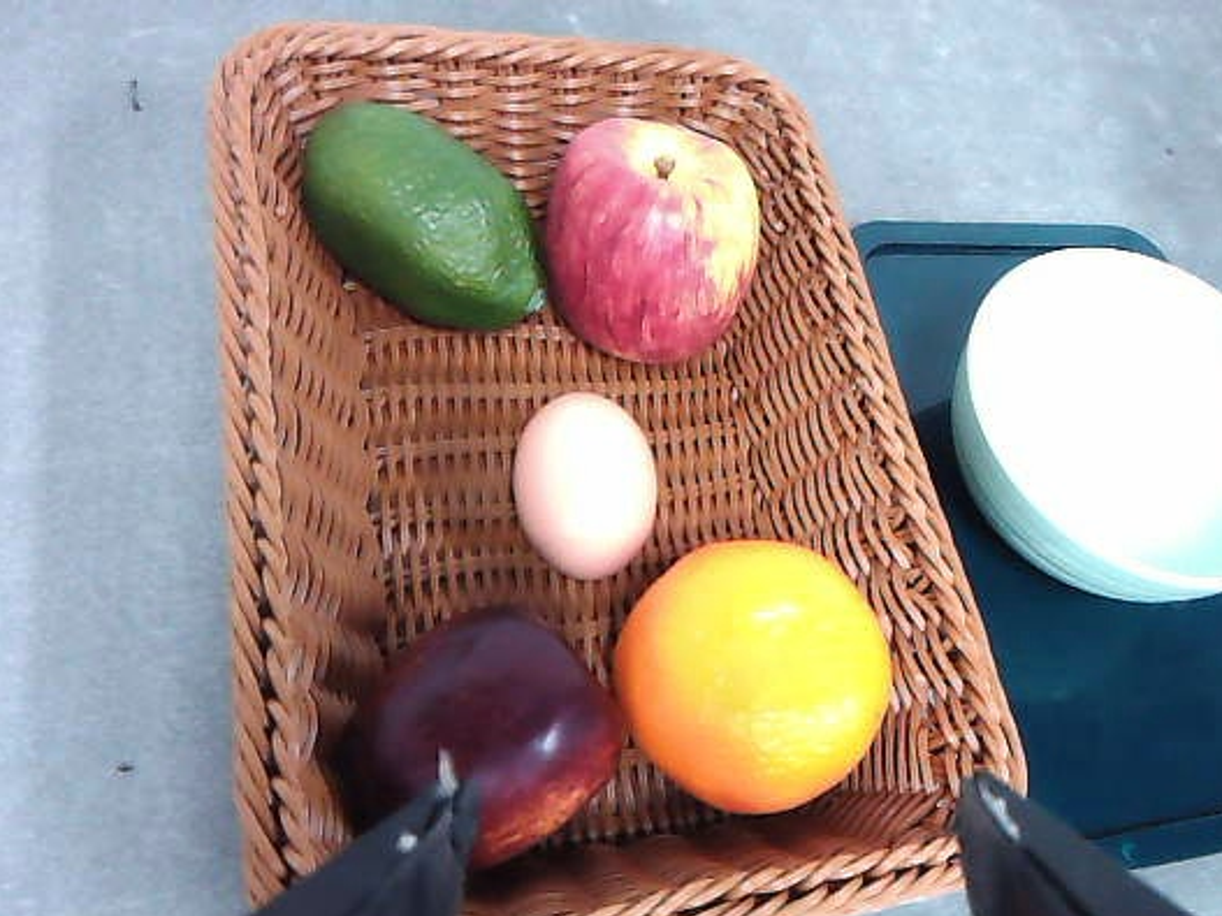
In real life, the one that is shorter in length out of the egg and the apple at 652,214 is the egg.
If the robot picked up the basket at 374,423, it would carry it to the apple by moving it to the right in the frame.
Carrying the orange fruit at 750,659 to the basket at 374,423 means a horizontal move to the left in the frame.
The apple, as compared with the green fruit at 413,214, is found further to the right in the image.
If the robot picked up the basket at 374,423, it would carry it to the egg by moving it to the right in the frame.
